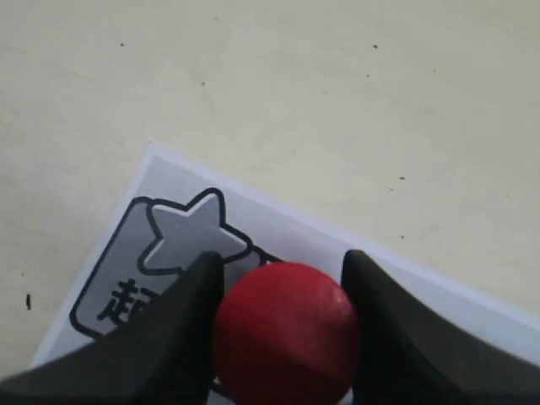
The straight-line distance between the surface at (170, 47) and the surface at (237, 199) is 66 millimetres.
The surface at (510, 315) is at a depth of 148 millimetres.
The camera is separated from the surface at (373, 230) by 152 millimetres.
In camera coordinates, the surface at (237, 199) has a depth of 152 millimetres.
